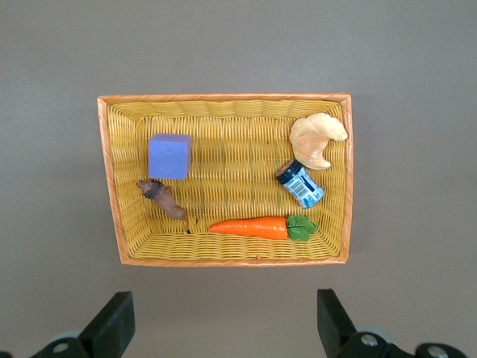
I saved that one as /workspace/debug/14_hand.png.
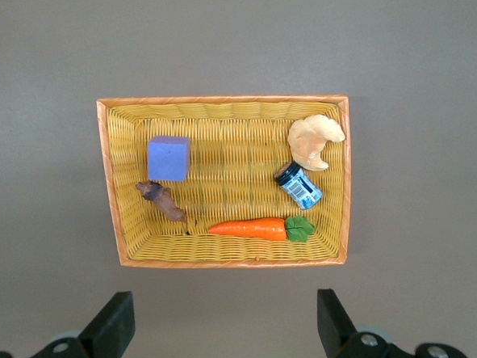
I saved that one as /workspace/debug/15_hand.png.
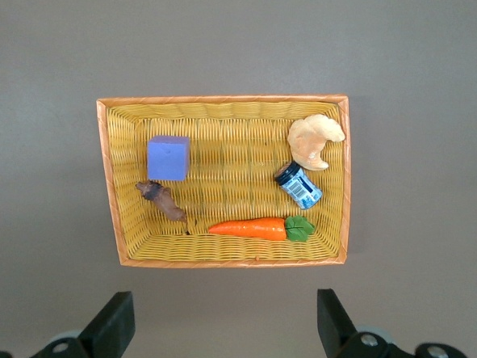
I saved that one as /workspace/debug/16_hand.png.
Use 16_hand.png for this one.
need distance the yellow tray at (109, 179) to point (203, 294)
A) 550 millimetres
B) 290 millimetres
B
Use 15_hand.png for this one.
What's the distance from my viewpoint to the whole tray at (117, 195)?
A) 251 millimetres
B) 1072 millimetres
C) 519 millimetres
C
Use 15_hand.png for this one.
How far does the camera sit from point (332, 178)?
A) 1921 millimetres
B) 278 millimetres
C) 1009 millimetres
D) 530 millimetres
D
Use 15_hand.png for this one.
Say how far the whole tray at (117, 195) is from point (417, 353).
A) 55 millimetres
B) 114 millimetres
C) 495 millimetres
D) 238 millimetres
C
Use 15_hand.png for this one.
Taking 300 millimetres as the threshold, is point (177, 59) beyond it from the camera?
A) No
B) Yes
B
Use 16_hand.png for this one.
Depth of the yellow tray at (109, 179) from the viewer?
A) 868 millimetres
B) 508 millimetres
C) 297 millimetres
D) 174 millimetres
B
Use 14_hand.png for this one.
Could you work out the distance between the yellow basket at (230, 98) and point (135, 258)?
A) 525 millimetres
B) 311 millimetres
B
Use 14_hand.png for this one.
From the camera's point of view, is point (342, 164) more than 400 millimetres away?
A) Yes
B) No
A
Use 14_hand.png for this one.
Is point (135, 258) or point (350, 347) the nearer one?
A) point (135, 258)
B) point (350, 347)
B
